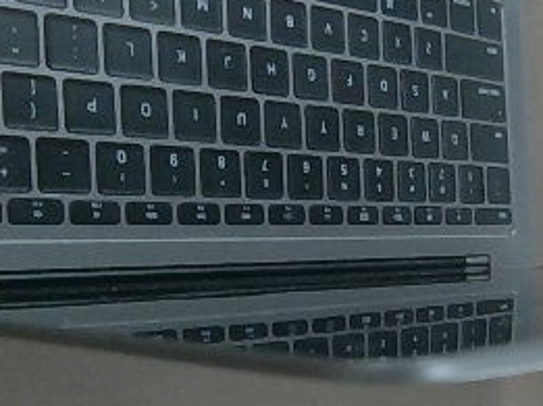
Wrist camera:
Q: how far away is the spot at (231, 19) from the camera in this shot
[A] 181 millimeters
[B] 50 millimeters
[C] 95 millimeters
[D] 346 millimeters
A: [D]
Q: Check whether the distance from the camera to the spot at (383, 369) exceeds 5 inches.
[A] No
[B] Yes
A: [A]
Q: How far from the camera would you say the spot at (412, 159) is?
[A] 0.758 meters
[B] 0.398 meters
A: [B]
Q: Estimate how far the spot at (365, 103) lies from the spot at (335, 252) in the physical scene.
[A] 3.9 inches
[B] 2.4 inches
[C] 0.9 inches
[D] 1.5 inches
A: [B]
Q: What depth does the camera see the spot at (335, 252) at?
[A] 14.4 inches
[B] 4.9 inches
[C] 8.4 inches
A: [A]
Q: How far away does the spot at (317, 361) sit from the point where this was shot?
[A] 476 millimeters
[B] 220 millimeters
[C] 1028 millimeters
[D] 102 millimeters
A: [D]
